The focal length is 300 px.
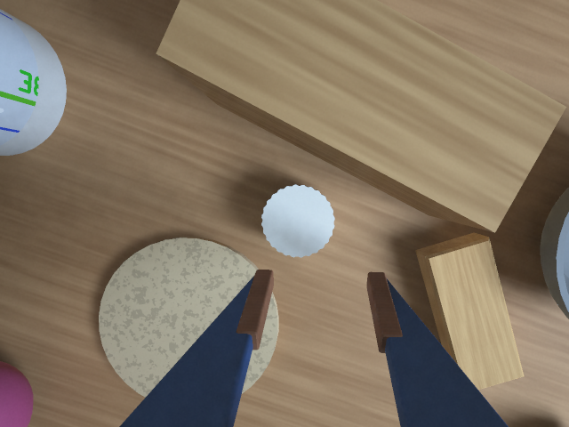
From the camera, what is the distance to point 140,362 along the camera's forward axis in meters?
0.168

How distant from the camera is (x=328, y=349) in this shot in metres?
0.161

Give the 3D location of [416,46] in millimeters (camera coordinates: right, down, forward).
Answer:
(41, -52, 89)

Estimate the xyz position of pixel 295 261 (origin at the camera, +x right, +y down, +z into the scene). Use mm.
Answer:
(7, 26, 158)

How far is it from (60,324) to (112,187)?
7.9 centimetres

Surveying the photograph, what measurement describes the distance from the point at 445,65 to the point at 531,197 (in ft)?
0.335

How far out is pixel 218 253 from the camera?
0.158 metres

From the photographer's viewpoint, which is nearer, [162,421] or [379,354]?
[162,421]

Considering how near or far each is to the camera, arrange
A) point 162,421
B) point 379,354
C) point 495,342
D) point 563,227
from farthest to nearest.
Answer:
point 379,354 > point 495,342 > point 563,227 > point 162,421

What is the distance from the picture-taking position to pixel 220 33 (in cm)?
9.5

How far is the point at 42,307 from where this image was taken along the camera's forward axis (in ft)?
0.574

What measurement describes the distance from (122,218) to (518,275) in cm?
21.0

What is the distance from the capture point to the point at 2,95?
135 millimetres

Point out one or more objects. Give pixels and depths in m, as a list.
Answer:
- coaster [174,308]: 0.163 m
- block [370,98]: 0.092 m
- cap [298,221]: 0.139 m

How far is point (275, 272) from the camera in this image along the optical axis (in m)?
0.160

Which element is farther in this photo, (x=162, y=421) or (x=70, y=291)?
(x=70, y=291)

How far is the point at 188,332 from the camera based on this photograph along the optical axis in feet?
0.537

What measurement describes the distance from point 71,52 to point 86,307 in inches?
5.07
